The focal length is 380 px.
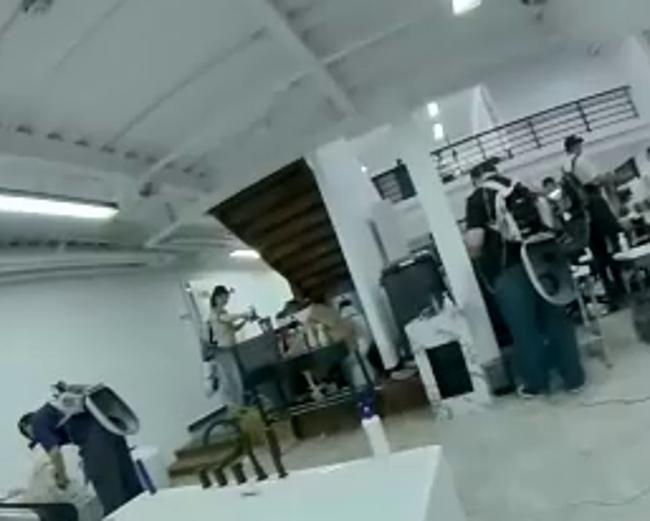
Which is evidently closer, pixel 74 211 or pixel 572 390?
pixel 572 390

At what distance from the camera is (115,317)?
3940 millimetres

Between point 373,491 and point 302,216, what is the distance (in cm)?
387.0

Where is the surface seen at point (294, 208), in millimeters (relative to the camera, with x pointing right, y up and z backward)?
(-351, 605, -4524)

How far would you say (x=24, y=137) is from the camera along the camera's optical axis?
2154 millimetres

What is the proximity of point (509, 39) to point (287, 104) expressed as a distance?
75.07 inches

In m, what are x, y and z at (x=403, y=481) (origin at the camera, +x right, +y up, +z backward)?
(0.203, -0.566, -0.863)

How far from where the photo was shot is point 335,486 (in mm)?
975

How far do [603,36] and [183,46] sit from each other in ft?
10.42

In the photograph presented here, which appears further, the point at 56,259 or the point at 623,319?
the point at 56,259

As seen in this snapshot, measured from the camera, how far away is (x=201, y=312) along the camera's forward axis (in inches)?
192.77

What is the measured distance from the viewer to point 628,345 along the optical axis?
261.8 cm

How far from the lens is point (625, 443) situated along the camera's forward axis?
53.41 inches

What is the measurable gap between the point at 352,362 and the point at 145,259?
2717 millimetres

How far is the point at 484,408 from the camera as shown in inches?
99.03

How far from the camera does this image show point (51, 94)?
203.8cm

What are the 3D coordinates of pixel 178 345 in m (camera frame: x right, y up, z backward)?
(-1.867, -1.015, -4.607)

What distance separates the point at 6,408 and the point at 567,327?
169.60 inches

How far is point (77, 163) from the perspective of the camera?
8.193 ft

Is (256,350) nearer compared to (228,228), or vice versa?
(256,350)

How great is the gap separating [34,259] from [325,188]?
278.6cm

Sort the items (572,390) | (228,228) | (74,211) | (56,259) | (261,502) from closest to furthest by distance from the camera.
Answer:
(261,502) < (572,390) < (74,211) < (56,259) < (228,228)

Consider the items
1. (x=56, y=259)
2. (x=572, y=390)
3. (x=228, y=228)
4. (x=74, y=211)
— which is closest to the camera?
(x=572, y=390)
